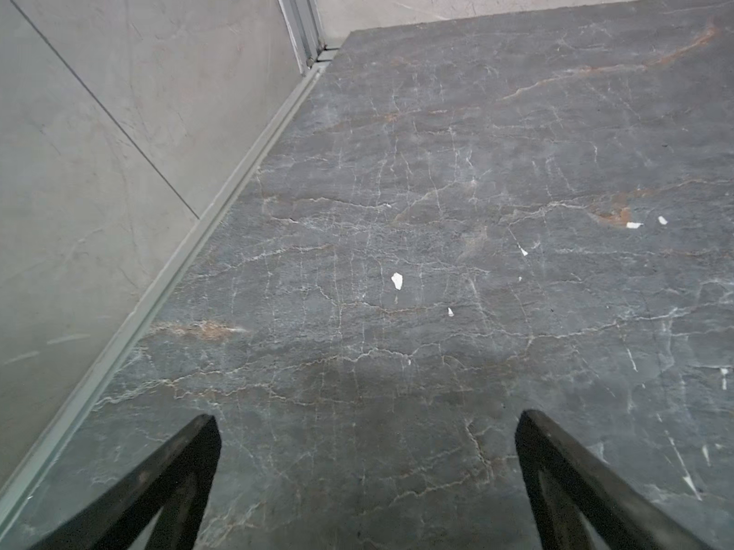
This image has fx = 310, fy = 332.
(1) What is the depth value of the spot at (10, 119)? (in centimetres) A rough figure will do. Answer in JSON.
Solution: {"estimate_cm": 18}
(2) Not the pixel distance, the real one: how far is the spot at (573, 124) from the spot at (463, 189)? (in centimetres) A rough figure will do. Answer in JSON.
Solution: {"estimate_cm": 9}
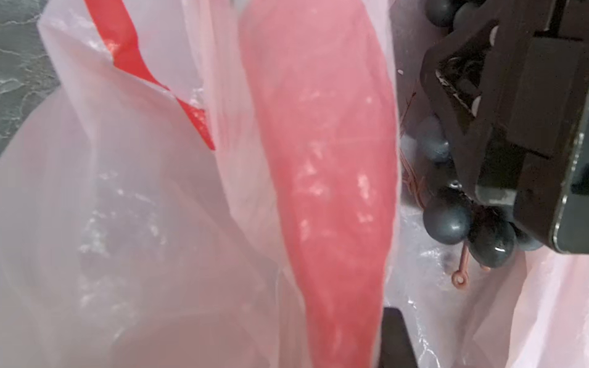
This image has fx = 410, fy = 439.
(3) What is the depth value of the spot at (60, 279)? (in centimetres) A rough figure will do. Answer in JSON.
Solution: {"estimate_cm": 16}
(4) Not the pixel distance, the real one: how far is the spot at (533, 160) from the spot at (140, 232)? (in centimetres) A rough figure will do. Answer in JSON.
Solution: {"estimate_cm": 13}
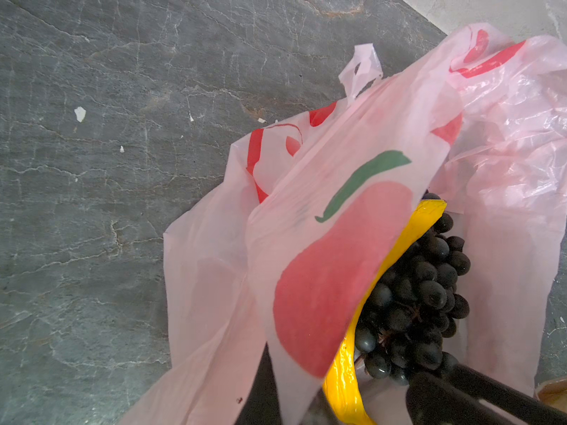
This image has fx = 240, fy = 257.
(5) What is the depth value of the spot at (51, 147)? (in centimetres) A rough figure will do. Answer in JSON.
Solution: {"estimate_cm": 15}
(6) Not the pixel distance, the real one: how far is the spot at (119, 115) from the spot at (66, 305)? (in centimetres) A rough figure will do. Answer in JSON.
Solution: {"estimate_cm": 12}
